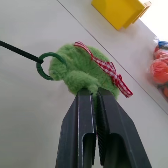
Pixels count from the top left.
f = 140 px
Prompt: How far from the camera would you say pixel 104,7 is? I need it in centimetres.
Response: 34.6 centimetres.

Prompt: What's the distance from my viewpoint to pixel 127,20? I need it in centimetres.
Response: 34.4 centimetres.

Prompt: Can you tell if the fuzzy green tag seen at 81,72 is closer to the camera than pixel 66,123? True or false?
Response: False.

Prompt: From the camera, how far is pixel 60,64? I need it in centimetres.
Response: 10.5 centimetres.

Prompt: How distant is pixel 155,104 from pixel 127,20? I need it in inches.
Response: 8.4 inches.

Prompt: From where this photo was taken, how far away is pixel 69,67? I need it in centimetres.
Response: 10.8 centimetres.

